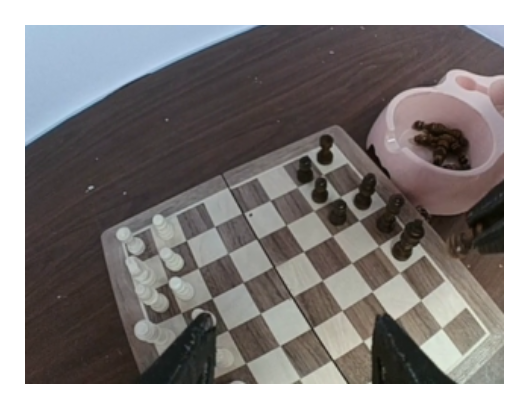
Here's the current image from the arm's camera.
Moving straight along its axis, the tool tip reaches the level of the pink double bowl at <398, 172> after 22.2 cm.
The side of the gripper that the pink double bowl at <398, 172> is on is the right.
